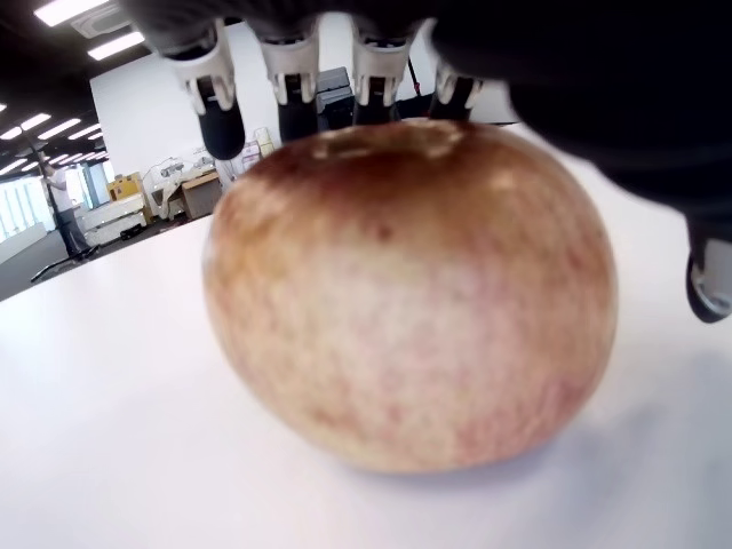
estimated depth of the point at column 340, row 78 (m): 4.95
